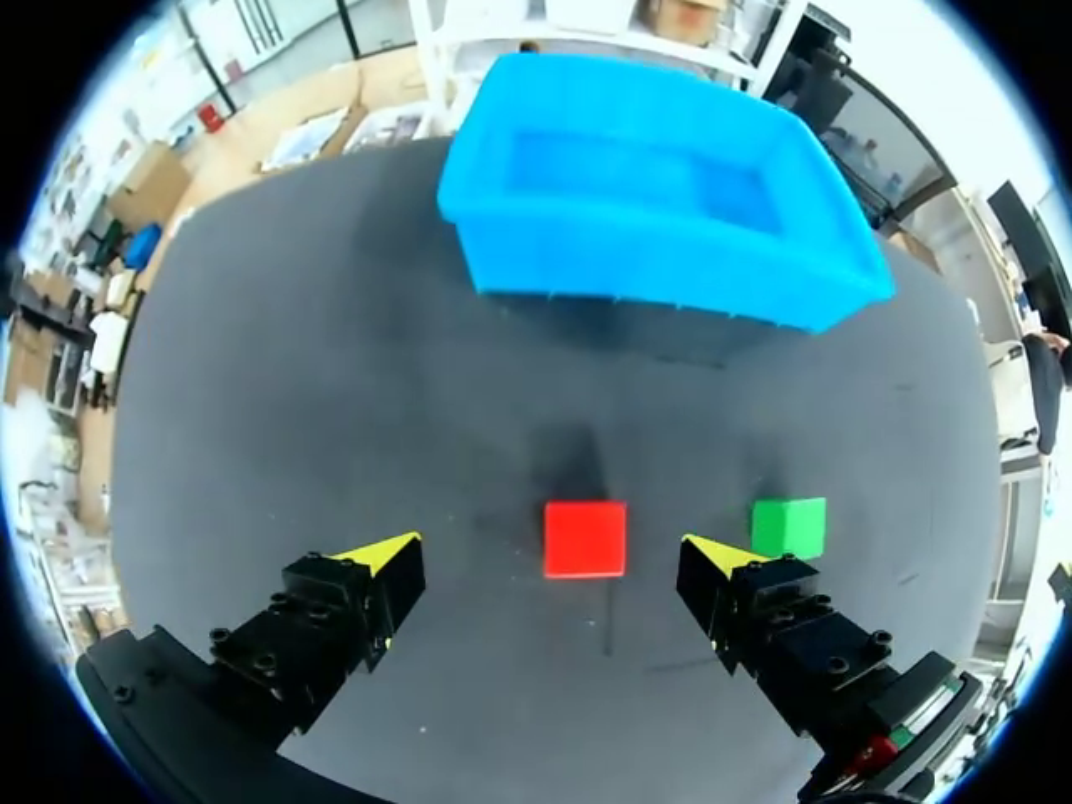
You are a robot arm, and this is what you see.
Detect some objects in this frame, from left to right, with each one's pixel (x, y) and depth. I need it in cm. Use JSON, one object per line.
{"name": "blue plastic bin", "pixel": [563, 175], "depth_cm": 19.5}
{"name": "red cube", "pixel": [582, 538], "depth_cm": 12.4}
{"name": "green cube", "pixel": [779, 526], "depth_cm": 13.3}

